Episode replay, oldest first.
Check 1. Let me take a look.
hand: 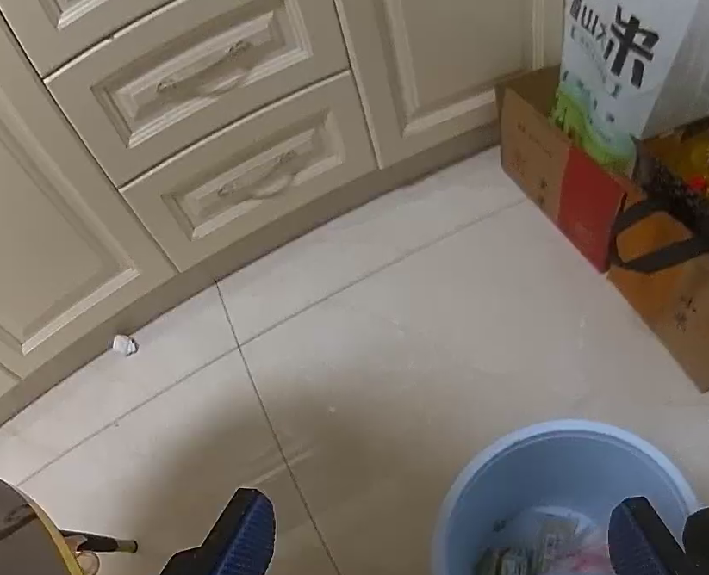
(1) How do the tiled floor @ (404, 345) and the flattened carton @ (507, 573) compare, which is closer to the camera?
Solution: the flattened carton
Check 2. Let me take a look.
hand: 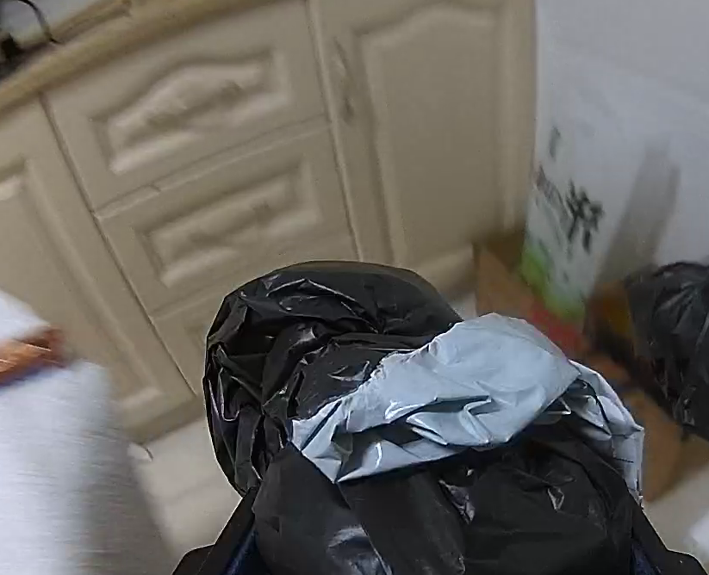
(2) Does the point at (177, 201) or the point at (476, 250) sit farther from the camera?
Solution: the point at (476, 250)
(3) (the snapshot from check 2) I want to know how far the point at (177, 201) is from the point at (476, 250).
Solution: 0.605 m
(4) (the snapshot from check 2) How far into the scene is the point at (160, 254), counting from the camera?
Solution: 0.857 m
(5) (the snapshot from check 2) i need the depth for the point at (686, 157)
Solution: 0.679 m
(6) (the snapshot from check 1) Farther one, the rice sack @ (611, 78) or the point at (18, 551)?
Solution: the rice sack @ (611, 78)
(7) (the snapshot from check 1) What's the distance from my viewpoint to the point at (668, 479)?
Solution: 0.379 m
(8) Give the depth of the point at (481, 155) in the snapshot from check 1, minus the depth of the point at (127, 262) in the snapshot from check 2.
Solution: 0.197 m
